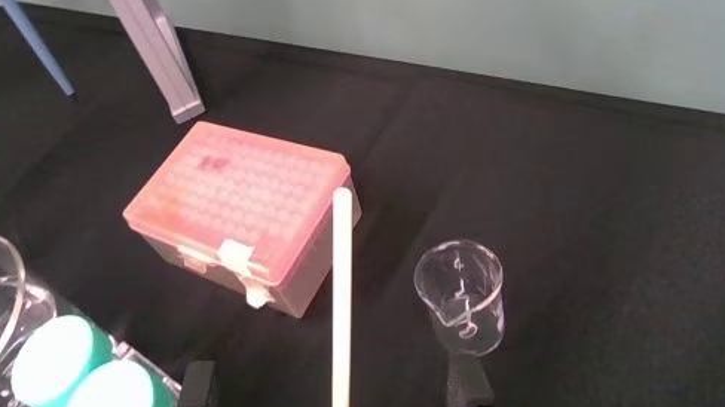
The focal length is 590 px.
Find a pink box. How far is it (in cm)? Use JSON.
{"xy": [235, 207], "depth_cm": 33.0}
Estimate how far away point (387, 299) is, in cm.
32.5
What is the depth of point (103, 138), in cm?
50.5
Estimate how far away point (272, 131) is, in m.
0.444
